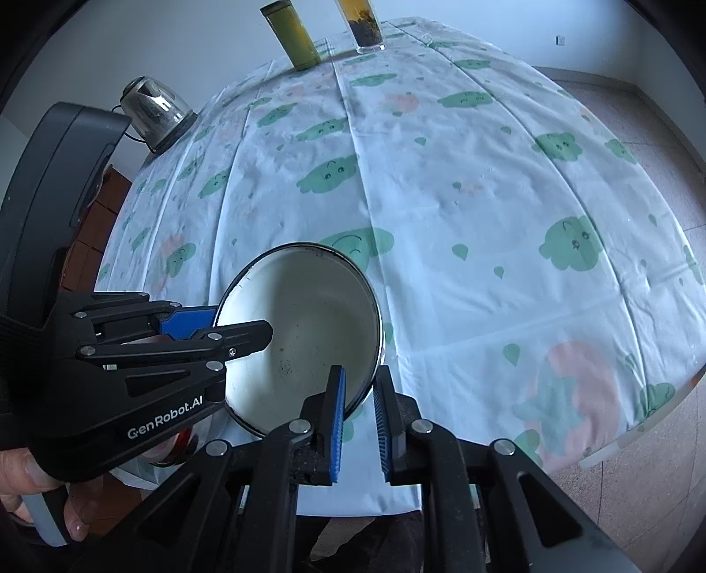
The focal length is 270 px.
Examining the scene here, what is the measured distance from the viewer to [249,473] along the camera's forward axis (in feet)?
0.21

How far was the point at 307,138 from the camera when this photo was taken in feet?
0.91

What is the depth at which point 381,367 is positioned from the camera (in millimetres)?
119

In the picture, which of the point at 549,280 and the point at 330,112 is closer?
the point at 549,280

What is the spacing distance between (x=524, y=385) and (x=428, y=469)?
0.363ft

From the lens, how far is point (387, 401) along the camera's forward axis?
9.3 centimetres

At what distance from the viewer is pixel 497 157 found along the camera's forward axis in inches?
7.60

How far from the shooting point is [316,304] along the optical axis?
0.544 feet

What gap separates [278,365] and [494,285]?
0.496 feet

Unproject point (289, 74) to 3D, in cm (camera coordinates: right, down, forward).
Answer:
(-14.2, -48.9, 41.1)

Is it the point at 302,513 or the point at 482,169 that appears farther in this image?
the point at 482,169

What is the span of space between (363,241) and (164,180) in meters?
0.49

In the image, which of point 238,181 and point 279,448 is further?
point 238,181

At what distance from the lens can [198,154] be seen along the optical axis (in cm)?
38.9

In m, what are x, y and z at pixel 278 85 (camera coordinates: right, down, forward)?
(-0.156, -0.438, 0.396)

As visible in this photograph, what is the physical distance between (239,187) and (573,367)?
0.37 m

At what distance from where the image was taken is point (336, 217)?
220 mm
